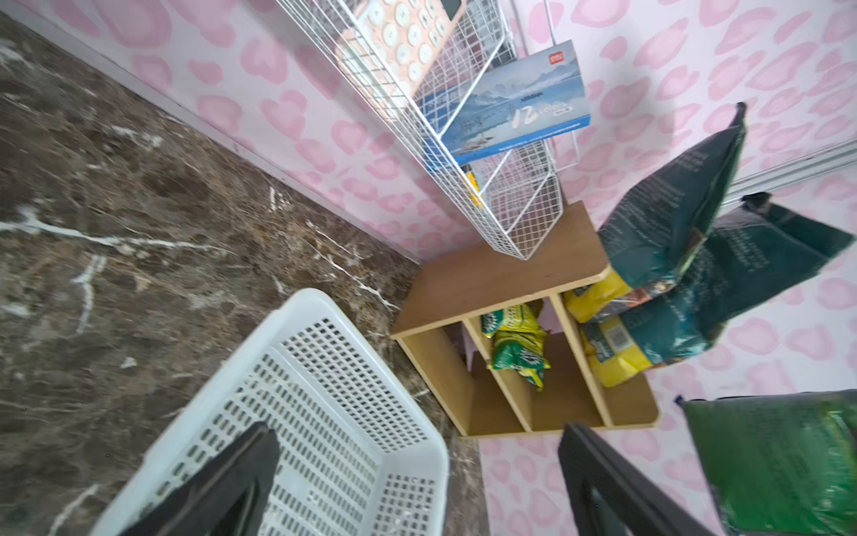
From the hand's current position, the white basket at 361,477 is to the left.
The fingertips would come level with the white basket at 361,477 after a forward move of 20.2 centimetres.
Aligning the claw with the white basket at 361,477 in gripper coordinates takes 8.4 centimetres to the left and 37.1 centimetres down.
